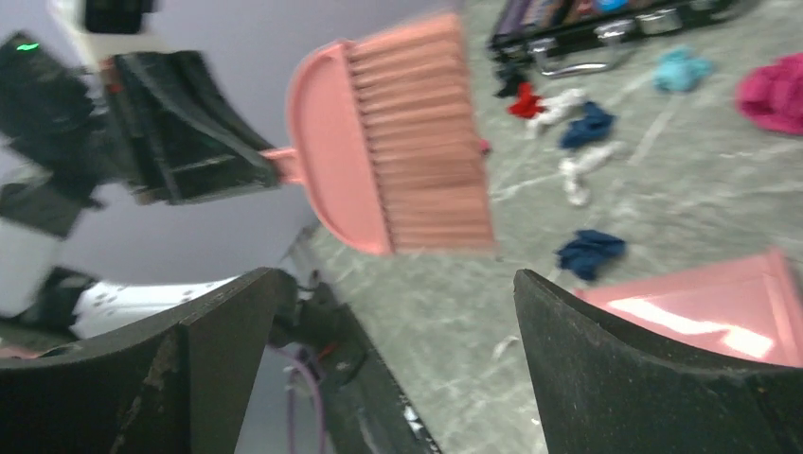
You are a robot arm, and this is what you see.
To get farther from the pink dustpan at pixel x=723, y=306, which way should the gripper slide sideways in the camera's view, right or left?
Options: right | left
left
If each half of the frame held a separate inventory, which half's inventory, right or left, would be missing the pink dustpan?
Options: left | right
left
